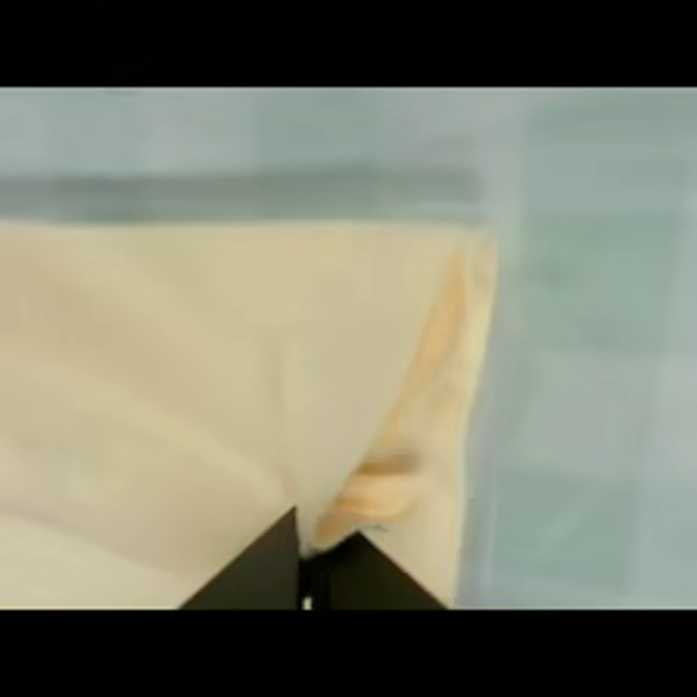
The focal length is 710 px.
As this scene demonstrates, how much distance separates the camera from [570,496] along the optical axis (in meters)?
0.227

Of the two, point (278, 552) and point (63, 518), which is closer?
point (278, 552)

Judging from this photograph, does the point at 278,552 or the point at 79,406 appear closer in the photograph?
the point at 278,552

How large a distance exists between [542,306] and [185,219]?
0.397 ft

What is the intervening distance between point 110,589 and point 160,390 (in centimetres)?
9.3

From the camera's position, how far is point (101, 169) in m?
0.250

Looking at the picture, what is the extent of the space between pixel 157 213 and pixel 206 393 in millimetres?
65

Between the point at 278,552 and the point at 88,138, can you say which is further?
the point at 88,138

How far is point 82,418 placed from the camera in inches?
10.70

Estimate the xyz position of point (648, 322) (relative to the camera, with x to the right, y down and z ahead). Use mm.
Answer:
(96, -18, 199)

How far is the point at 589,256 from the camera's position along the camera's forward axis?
200 millimetres

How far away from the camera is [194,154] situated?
0.770ft

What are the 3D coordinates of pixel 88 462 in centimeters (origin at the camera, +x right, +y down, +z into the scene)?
(-8.3, 2.9, 27.8)

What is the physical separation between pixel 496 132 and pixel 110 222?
0.136 metres

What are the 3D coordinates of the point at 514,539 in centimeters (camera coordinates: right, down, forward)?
(7.1, 5.1, 24.0)

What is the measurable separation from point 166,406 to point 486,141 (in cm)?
14.0

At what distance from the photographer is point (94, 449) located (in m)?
0.275

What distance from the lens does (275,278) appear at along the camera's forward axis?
0.235m

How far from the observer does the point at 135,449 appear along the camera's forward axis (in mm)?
269

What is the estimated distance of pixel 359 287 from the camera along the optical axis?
0.226m

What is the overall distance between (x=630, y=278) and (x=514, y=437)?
5.9 centimetres
